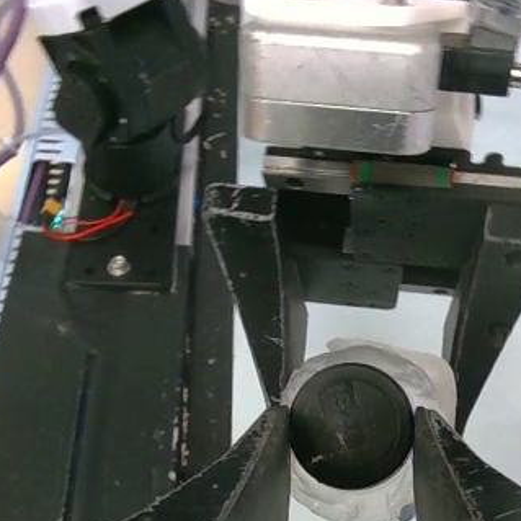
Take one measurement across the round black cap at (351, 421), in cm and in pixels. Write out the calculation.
True size: about 2.9 cm
Edges: (351, 365), (351, 489)
Size in the image = 489 - 365 = 124 px
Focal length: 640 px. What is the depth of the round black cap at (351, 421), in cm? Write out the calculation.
Distance = focal length * true size / size in the image = 640 * 2.9 / 124 = 15.0 cm
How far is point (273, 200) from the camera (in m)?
0.186
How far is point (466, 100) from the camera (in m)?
0.172
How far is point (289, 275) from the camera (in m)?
0.225
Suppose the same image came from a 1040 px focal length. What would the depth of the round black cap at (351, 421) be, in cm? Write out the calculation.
Distance = focal length * true size / size in the image = 1040 * 2.9 / 124 = 24.3 cm
